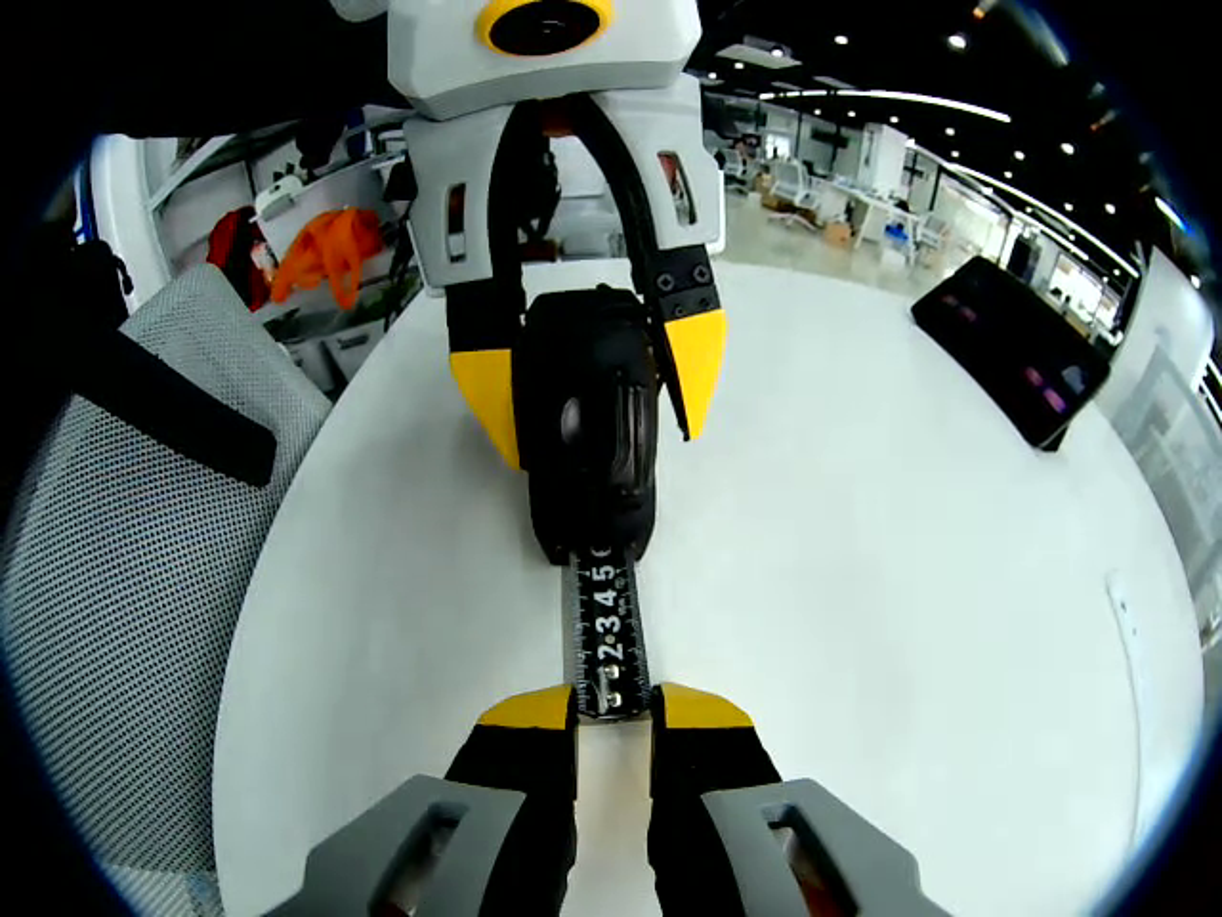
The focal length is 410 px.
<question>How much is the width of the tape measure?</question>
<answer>0.9 inches</answer>
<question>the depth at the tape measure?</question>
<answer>4.6 inches</answer>
